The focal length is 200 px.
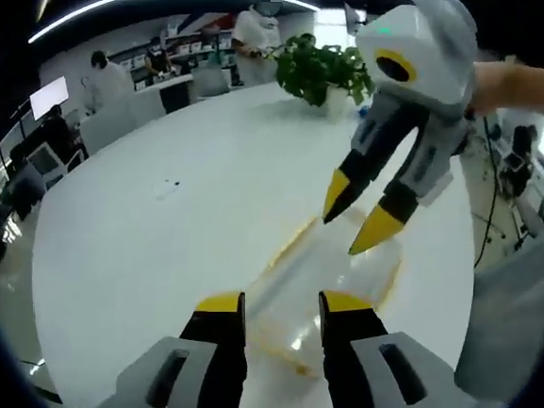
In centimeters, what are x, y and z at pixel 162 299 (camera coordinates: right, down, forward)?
(-14.7, 12.7, 21.6)

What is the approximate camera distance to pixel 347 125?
59.5 centimetres

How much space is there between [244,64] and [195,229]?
1.411 m

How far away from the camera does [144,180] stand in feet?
1.360

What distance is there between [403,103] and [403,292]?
23.1 centimetres

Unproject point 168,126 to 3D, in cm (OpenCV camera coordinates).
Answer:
(-41.5, -30.2, 67.5)

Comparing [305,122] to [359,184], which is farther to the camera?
[305,122]

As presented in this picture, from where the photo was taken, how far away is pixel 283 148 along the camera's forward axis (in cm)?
48.0

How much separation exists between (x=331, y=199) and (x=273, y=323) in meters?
0.152

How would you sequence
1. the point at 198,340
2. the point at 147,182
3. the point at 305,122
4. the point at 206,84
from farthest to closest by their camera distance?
the point at 206,84
the point at 305,122
the point at 147,182
the point at 198,340

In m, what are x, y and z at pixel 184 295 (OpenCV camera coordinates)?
(-0.115, 0.119, 0.223)

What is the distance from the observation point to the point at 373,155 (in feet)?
0.493

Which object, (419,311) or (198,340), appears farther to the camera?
(419,311)

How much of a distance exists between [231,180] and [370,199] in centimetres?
27.0

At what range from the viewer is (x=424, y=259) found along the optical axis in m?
0.236

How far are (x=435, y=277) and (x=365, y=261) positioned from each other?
0.407 feet

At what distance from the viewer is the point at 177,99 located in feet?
8.439

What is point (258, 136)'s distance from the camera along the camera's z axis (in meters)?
0.539

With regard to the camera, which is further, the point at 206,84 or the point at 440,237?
the point at 206,84

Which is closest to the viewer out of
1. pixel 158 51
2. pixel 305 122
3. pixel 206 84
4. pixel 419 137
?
pixel 419 137

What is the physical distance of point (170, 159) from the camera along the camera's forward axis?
475 mm

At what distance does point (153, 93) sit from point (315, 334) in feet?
3.658

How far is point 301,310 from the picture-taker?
20.9 cm
